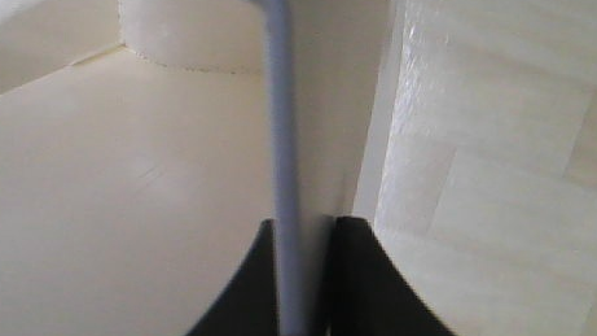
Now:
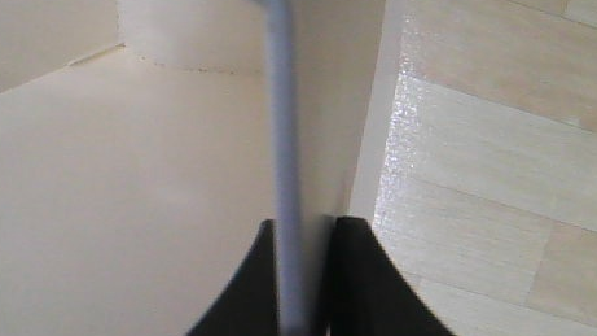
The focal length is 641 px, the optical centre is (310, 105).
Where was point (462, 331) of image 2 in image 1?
[497, 205]
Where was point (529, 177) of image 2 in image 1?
[568, 41]
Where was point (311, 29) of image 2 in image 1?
moved
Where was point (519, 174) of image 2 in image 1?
[558, 38]
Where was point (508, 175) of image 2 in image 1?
[546, 39]
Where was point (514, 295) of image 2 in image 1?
[551, 166]
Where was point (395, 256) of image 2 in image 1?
[428, 125]
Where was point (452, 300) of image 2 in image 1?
[487, 172]
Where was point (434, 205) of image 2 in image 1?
[469, 71]
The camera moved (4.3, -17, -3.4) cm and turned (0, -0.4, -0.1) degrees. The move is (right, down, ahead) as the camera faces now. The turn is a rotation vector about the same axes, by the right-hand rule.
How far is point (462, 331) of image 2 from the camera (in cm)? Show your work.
Same point in image 1: (497, 205)
Lens distortion: small
Without the rotation = (497, 205) rotated by (0, 0.4, 0.1) degrees = (502, 206)
Parallax in y = 206 - 331 = -125 px
Pixels from centre = 206 - 105 = 101 px
Depth = (focal length * move down - pixels from centre * move ahead) / parallax = (641 * (-17) - 101 * (-3.4)) / (-125) = (-10897 - (-343.4)) / (-125) = -10553.6 / (-125) = 84.4 cm
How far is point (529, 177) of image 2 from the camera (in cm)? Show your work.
Same point in image 1: (568, 41)
Lens distortion: small
Without the rotation = (568, 41) rotated by (0, 0.4, 0.1) degrees = (573, 41)
Parallax in y = 41 - 177 = -136 px
Pixels from centre = 41 - 105 = -64 px
Depth = (focal length * move down - pixels from centre * move ahead) / parallax = (641 * (-17) - (-64) * (-3.4)) / (-136) = (-10897 - 217.6) / (-136) = -11114.6 / (-136) = 81.7 cm
